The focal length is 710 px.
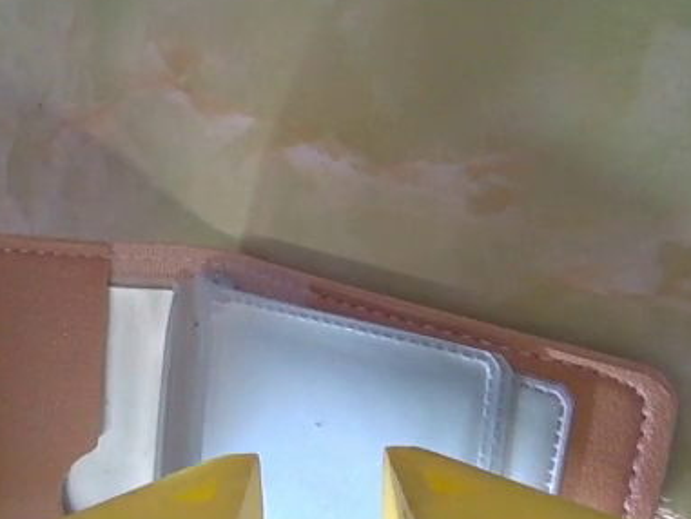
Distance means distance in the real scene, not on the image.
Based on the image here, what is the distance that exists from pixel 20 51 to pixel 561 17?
123 mm

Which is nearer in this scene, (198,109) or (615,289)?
(615,289)

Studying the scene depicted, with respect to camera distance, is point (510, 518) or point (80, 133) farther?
point (80, 133)

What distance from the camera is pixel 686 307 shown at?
0.100 m

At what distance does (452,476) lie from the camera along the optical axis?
84 millimetres

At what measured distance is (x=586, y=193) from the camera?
104mm

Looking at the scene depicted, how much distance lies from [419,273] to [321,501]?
0.042 m

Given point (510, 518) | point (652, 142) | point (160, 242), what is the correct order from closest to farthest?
1. point (510, 518)
2. point (652, 142)
3. point (160, 242)

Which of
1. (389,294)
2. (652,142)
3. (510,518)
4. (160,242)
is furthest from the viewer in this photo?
(160,242)

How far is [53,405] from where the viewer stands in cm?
13.8

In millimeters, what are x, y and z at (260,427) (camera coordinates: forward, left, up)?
(126, 15, -29)

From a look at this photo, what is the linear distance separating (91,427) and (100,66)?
7.5cm

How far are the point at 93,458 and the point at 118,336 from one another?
0.027 m

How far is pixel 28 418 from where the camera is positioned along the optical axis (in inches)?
5.44

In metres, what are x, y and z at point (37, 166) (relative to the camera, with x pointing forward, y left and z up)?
(0.163, 0.073, 0.022)

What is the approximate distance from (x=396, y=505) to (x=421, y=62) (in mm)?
67

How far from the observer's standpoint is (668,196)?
99 mm

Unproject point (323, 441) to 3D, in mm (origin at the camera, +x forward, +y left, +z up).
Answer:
(121, 4, -30)

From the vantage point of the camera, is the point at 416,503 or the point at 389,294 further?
the point at 389,294

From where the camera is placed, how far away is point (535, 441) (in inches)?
4.32

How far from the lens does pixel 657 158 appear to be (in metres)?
0.098

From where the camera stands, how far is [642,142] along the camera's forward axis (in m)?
0.099
